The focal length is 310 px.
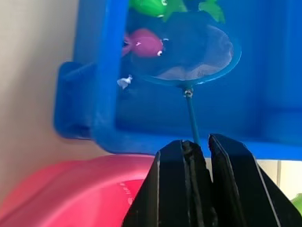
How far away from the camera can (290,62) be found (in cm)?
24.9

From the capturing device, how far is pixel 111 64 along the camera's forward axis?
0.14 m

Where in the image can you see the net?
(191, 53)

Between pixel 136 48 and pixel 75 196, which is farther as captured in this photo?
pixel 136 48

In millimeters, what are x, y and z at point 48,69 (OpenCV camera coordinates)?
(-60, -25, 186)

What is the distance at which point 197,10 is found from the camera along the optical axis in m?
0.22

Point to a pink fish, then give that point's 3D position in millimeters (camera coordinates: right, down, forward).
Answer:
[144, 42], at (-4, -43, 193)

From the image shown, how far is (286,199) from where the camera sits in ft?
0.21

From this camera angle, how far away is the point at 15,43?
179 millimetres

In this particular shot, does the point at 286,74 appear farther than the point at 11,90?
Yes

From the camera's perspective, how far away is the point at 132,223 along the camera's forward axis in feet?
0.20

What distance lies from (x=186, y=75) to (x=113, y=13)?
4.9 cm

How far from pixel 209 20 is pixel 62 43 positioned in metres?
0.10

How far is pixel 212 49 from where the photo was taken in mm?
180

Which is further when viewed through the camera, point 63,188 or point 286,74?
point 286,74

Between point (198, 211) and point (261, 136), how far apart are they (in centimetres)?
21.8

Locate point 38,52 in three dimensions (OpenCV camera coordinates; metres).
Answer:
(-0.064, -0.035, 0.184)

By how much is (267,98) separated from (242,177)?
0.22 metres

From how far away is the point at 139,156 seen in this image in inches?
5.83
